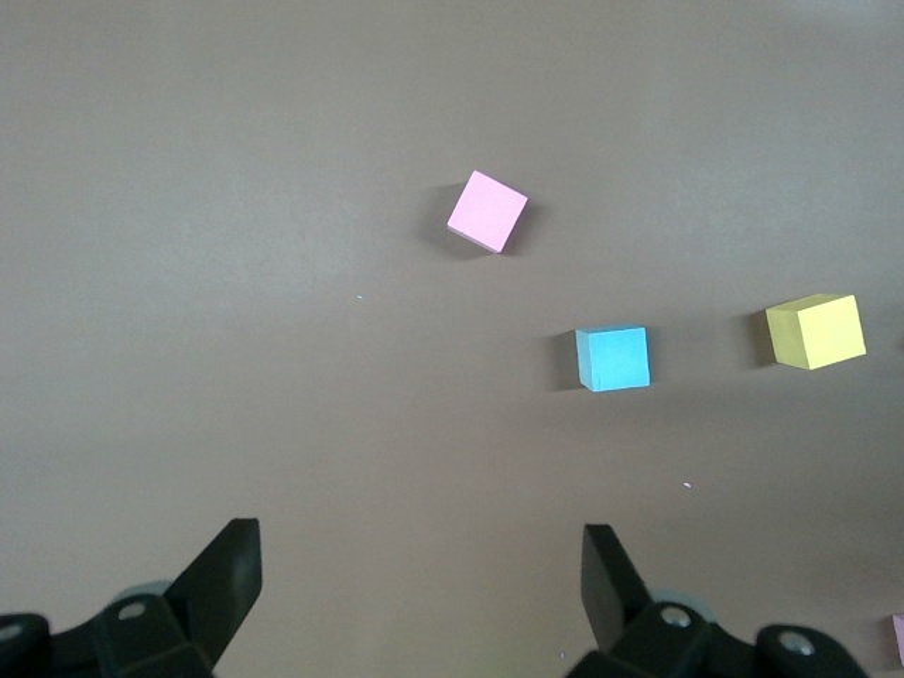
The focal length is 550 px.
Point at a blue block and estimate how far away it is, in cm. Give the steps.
Location: (613, 360)
Endpoints: (579, 360), (646, 354)
Span in pixels = √((646 - 579)² + (360 - 354)²) = 67 px
Actual span ≈ 6.9 cm
Distance from the camera = focal length · actual span / span in pixels = 550 · 6.9 / 67 = 56.6 cm
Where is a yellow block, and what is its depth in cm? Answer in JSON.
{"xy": [814, 331], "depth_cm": 55.5}
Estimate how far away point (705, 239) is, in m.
0.606
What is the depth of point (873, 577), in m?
0.654
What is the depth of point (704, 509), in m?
0.644
